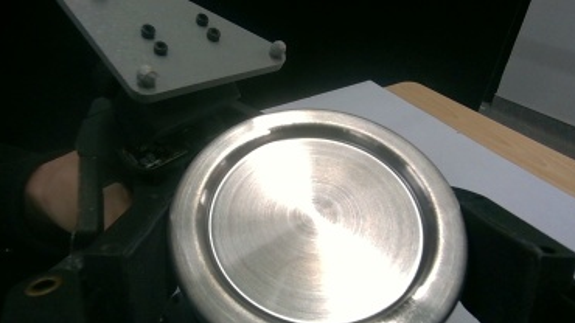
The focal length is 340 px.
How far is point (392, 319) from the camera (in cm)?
6.6
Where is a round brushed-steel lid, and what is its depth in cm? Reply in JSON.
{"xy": [317, 236], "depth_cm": 7.7}
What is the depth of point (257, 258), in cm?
7.4
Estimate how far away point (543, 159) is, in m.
0.439
